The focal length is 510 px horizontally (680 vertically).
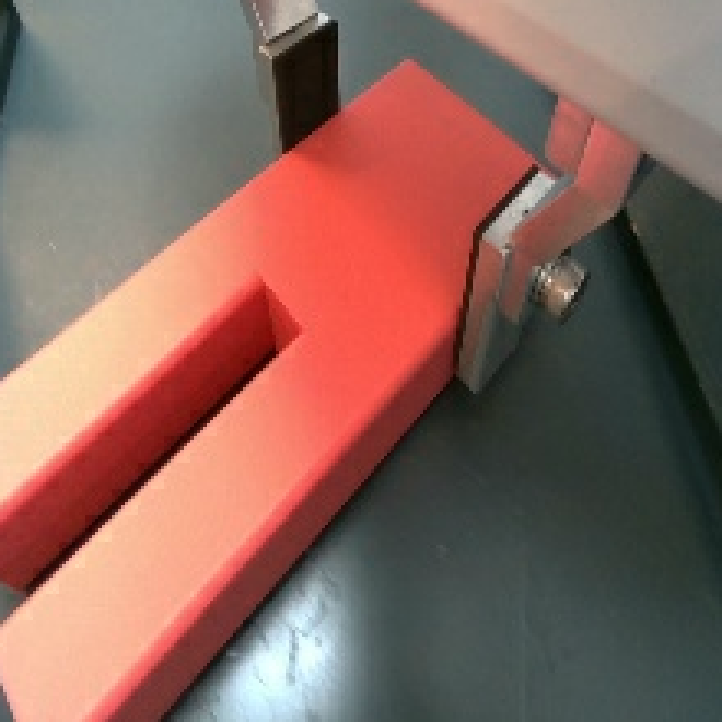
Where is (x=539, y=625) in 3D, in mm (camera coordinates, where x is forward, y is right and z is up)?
(120, 42, -47)

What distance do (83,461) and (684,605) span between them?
0.15 m

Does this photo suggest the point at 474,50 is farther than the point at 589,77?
Yes

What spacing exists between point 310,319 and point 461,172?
2.29 inches

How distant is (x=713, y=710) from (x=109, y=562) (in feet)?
0.44

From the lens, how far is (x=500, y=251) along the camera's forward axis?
112mm

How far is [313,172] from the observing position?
0.15 m

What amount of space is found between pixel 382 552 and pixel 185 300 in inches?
2.76

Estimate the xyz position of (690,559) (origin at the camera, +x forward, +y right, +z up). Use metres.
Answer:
(0.126, 0.082, -0.037)

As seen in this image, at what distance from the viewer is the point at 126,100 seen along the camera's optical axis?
18.7cm

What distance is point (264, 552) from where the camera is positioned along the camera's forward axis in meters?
0.11

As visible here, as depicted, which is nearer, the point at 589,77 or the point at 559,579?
the point at 589,77

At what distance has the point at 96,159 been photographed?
0.575 ft

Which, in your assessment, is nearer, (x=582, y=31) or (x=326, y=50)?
(x=582, y=31)

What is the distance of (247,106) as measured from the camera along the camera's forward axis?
0.19 metres

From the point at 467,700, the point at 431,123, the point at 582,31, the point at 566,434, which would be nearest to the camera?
the point at 582,31

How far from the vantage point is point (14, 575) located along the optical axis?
123 millimetres

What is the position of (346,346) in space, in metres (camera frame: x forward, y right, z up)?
(0.128, -0.004, 0.003)

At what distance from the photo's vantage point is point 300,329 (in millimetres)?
132

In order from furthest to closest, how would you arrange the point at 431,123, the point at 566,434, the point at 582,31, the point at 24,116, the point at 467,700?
the point at 24,116 > the point at 431,123 > the point at 566,434 > the point at 467,700 > the point at 582,31

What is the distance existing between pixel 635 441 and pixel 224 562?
0.357ft

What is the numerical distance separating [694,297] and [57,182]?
20.0 centimetres

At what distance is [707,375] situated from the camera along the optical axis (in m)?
0.14
